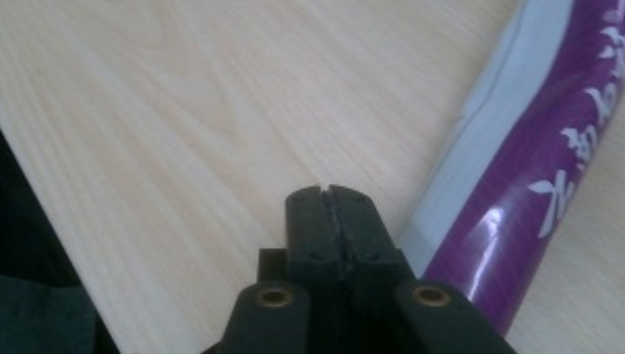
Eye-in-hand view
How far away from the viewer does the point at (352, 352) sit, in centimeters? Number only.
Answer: 7.8
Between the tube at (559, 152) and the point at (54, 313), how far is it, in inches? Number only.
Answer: 9.4
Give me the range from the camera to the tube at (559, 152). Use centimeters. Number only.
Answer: 11.9
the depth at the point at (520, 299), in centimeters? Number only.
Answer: 11.0
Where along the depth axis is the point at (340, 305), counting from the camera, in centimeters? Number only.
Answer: 7.8
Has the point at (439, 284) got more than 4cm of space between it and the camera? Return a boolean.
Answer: true
